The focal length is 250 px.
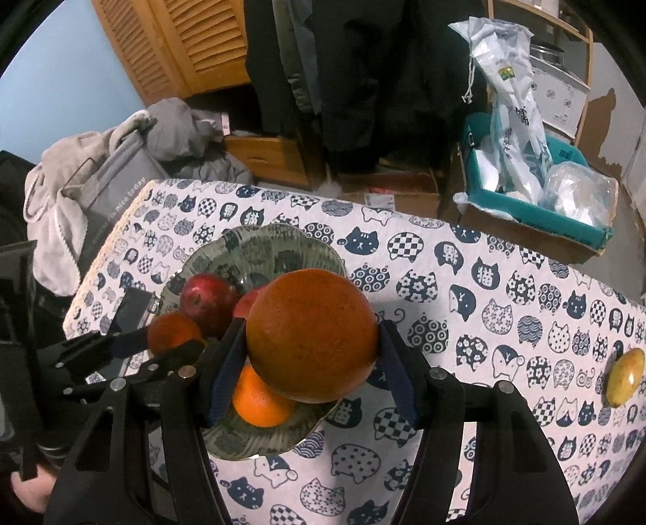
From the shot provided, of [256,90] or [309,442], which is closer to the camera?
[309,442]

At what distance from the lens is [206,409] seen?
6.1cm

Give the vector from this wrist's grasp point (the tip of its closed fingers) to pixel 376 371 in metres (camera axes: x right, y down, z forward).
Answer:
(0.055, 0.060, 0.069)

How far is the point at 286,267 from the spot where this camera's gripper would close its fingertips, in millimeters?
172

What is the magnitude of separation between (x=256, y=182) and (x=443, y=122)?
2.377 feet

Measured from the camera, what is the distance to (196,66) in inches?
20.92

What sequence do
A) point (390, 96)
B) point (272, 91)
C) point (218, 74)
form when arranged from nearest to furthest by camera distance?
point (390, 96)
point (272, 91)
point (218, 74)

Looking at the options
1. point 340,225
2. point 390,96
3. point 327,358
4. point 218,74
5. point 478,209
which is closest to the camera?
point 327,358

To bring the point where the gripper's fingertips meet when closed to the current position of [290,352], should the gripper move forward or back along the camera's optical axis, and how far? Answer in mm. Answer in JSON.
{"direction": "back", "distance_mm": 35}

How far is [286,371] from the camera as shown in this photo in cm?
9.6

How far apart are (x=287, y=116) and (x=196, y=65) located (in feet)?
1.34

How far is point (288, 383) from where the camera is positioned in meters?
0.10

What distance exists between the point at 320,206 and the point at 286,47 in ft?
1.15

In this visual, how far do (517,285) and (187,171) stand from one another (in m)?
0.89

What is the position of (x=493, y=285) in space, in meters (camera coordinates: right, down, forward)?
(0.195, 0.026, 0.216)

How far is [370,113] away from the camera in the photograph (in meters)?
0.41

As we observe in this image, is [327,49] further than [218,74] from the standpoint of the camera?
No

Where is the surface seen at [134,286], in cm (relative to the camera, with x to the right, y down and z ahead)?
(-30.4, 4.3, 34.6)

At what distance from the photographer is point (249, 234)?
326mm

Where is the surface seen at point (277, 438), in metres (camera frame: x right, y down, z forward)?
(-0.028, 0.143, 0.163)

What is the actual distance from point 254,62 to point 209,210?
1.187ft

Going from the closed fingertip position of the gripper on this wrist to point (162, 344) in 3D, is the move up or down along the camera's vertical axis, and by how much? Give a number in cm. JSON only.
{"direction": "down", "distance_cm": 2.3}

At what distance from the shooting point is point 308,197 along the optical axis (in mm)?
328

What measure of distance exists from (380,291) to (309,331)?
0.522ft

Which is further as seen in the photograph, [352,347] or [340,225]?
[340,225]

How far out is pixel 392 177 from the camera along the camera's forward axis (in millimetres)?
638

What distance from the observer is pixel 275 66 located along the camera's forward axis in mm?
400
